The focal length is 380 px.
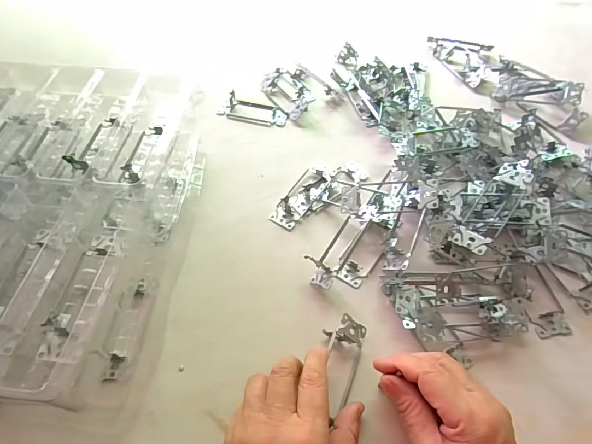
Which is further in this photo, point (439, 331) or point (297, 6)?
point (297, 6)

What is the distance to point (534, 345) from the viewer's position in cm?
36.5

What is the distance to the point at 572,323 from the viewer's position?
0.374 metres

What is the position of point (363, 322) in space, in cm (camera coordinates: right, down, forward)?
(6.7, 10.0, 38.2)

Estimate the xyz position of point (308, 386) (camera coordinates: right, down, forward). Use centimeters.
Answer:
(1.0, 12.7, 29.5)

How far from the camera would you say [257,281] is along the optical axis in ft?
1.362

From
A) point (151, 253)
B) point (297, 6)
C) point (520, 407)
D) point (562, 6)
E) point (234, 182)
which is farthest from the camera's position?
point (297, 6)

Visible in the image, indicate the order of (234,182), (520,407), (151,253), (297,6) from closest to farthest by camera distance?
(520,407)
(151,253)
(234,182)
(297,6)

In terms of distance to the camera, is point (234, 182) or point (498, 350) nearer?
point (498, 350)

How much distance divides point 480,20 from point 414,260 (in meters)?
0.561

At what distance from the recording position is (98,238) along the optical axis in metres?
0.328

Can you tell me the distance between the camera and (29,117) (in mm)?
407

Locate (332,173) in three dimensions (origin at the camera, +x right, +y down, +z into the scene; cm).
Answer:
(4.7, -6.2, 48.8)

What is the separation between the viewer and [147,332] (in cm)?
37.5

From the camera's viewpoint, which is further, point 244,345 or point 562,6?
point 562,6

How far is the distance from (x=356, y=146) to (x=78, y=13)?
67.1cm

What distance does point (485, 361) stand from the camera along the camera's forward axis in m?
0.360

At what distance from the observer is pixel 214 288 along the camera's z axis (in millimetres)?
411

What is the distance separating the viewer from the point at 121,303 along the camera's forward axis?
38.3cm

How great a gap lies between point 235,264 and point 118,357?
0.469 ft

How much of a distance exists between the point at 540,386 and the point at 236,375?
0.279 meters

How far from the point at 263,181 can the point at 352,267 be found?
0.537 ft

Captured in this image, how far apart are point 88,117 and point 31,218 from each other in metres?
0.124
